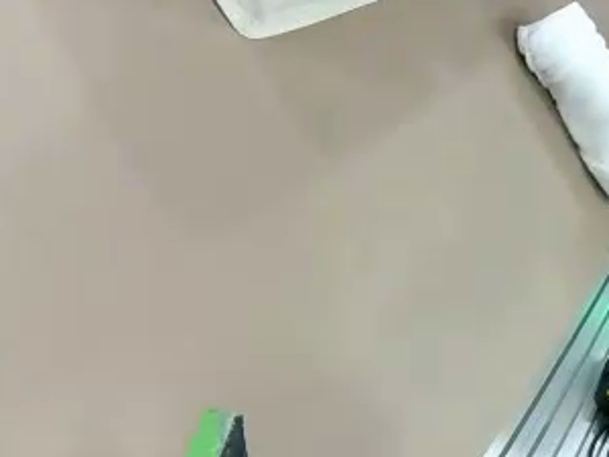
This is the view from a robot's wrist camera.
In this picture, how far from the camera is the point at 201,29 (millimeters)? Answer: 446 mm.
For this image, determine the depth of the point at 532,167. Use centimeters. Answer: 64.5 cm.
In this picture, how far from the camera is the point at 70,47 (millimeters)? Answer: 377 mm.
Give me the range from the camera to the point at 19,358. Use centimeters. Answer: 30.6 cm.
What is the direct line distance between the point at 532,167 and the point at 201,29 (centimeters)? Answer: 34.4 cm.
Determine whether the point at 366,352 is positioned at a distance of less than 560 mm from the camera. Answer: Yep.
